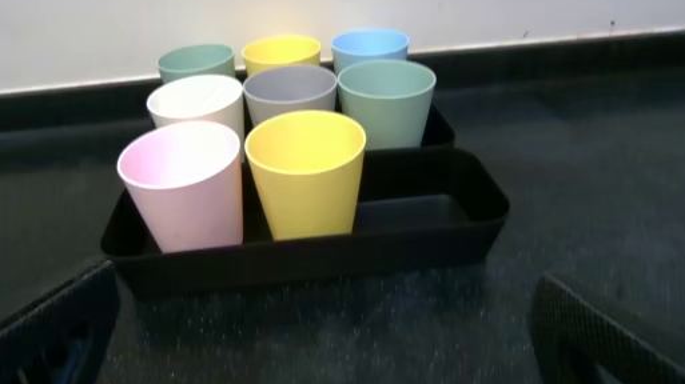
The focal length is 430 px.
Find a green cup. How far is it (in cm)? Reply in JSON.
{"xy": [385, 86], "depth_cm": 37.9}
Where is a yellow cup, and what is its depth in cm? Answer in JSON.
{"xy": [305, 146], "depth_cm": 29.8}
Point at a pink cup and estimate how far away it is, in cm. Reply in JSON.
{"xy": [178, 164], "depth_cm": 28.6}
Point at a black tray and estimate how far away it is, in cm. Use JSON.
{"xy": [433, 203], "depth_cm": 34.5}
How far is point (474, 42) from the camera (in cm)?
49.6
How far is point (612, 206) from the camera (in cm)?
32.9
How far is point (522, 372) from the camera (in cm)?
22.5
